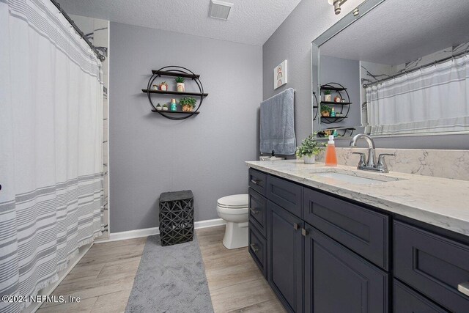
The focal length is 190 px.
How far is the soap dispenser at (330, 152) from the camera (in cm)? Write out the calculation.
Edge pixels: (331, 134), (331, 166)
Actual size ~ 22.3 cm
Size in pixels = 166 - 134 = 32 px
Distance = focal length * actual size / size in pixels = 190 * 22.3 / 32 = 132.4 cm
